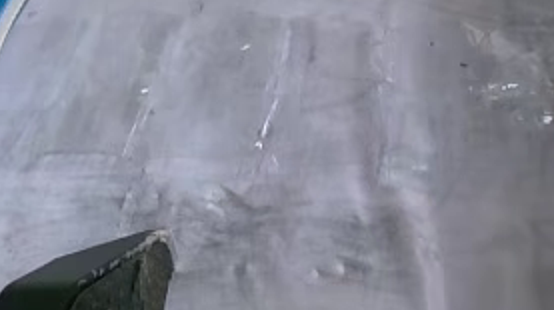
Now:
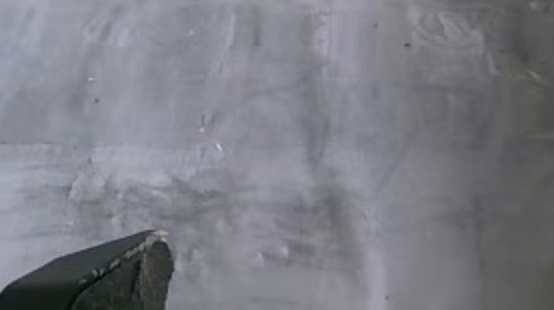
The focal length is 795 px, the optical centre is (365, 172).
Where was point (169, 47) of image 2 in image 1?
[223, 60]
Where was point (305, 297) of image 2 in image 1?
out of view
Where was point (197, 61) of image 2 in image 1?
[251, 75]
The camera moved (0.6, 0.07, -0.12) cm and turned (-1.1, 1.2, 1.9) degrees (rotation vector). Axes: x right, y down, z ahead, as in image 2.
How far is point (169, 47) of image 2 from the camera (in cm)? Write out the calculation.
In image 1: (223, 60)
Lens distortion: small
With the camera's turn undone = (223, 60) rotated by (1.1, -1.2, -1.9) degrees = (201, 49)
Shift in x = 201 - 169 = 32 px
Pixels from centre = 201 - 365 = -164 px
Depth = (focal length * move right - pixels from centre * move ahead) / shift = (795 * 0.6 - (-164) * (-0.12)) / 32 = (477 - 19.68) / 32 = 457.32 / 32 = 14.3 cm
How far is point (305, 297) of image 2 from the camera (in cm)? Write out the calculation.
In image 1: out of view, so can't triangulate
Estimated depth: about 10.5 cm
